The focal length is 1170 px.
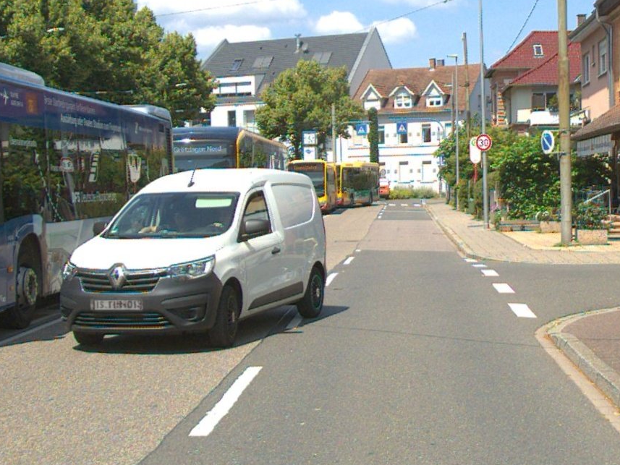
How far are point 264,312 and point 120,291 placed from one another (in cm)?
355

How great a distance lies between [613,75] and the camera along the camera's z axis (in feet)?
134

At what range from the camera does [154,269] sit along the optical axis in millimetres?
11972

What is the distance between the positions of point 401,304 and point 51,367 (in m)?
6.33

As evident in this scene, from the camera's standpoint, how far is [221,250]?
40.1 feet

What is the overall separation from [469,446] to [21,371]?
5.01 m

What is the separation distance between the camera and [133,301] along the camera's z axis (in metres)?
12.0

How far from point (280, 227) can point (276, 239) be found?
0.82 ft

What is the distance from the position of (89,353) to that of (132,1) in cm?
7070

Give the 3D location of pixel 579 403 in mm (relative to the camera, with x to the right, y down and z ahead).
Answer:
(2012, 1229, 8636)

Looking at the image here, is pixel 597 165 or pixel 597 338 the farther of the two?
pixel 597 165

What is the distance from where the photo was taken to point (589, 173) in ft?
133

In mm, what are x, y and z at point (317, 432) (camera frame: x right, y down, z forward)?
(57, 1240, 7702)

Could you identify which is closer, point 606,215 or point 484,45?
point 606,215

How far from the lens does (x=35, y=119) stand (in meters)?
14.8

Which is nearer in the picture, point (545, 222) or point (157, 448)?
point (157, 448)

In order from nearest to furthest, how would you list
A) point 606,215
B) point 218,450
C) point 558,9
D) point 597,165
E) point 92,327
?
1. point 218,450
2. point 92,327
3. point 558,9
4. point 606,215
5. point 597,165

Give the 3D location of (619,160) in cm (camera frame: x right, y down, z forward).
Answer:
(1064, -234, 3933)

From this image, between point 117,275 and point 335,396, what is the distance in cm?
371

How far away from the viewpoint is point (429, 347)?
11934 millimetres

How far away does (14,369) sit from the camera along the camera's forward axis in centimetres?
1086

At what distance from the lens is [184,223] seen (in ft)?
46.6

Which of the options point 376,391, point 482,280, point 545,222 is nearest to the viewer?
point 376,391
